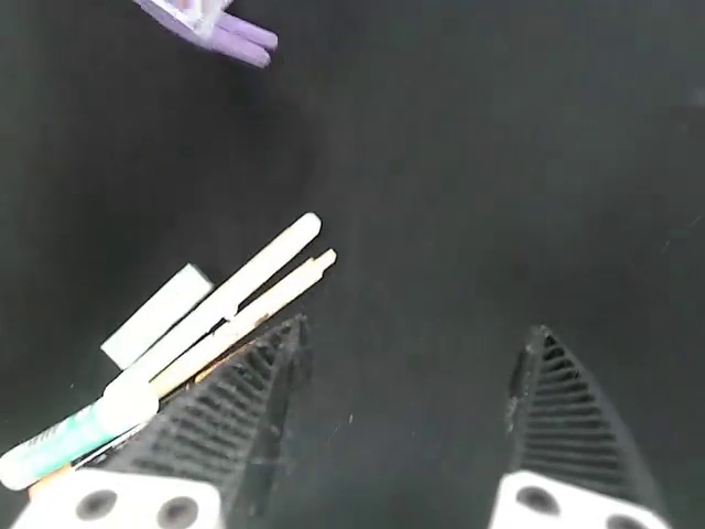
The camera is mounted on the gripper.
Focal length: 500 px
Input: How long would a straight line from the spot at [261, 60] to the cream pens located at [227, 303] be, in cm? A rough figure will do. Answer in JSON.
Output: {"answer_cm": 13}
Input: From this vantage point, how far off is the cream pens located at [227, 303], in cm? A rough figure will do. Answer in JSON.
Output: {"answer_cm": 26}
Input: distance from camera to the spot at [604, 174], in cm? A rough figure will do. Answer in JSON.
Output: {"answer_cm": 28}
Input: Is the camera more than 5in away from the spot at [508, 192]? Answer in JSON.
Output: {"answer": true}
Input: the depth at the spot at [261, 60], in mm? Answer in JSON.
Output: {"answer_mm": 261}
